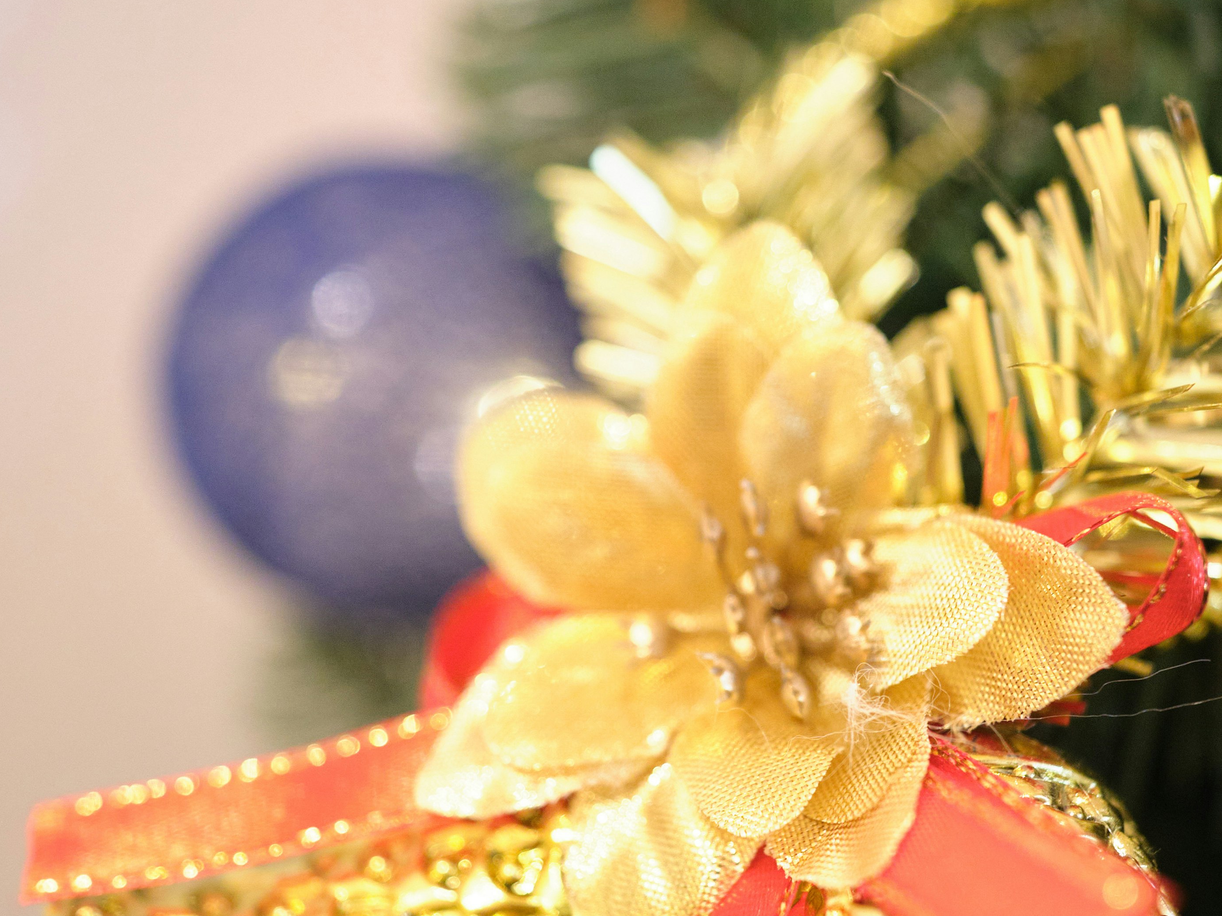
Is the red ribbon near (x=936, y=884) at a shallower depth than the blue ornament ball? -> yes
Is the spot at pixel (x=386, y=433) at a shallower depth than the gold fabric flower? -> no
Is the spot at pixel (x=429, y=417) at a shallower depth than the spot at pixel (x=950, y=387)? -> no
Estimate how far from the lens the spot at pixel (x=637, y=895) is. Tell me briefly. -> It's roughly 13.3 cm from the lens.
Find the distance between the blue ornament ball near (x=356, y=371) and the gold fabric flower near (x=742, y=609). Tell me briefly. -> Estimated: 7.1 cm.
